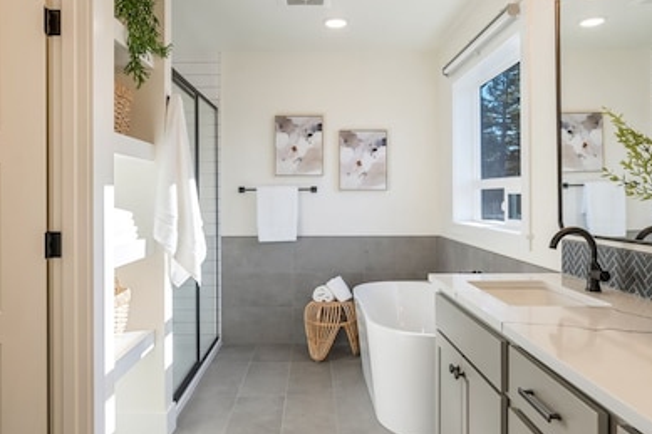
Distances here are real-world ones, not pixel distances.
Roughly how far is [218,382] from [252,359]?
0.49 meters

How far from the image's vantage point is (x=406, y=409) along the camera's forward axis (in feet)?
8.31

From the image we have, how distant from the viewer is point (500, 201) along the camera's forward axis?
10.5 feet

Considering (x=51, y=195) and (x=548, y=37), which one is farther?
(x=548, y=37)

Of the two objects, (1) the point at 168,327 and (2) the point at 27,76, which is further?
(1) the point at 168,327

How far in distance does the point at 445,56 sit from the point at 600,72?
7.00 feet

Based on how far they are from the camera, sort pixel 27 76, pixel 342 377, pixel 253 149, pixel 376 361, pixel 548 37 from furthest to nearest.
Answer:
pixel 253 149
pixel 342 377
pixel 376 361
pixel 548 37
pixel 27 76

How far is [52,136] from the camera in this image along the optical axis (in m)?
1.55

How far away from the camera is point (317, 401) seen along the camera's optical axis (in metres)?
2.95

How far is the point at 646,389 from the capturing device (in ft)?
2.79

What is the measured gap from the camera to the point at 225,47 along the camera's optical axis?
381 cm

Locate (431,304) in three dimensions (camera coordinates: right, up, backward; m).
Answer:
(0.82, -0.68, -3.59)

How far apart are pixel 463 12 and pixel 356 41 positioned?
890 mm

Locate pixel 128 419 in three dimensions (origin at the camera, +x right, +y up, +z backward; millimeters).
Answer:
(-1071, -1093, -2458)

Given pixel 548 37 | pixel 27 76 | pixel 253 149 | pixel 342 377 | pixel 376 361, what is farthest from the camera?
pixel 253 149

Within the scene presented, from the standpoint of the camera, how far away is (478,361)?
1544mm

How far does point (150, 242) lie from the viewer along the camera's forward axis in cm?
241

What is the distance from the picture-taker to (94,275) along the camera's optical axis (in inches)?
63.0

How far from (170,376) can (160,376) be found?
9 centimetres

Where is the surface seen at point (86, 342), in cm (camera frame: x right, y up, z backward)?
(-84, -44, -158)

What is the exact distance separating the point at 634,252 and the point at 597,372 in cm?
88

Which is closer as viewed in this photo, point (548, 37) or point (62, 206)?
point (62, 206)

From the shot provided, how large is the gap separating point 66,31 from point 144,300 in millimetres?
1425
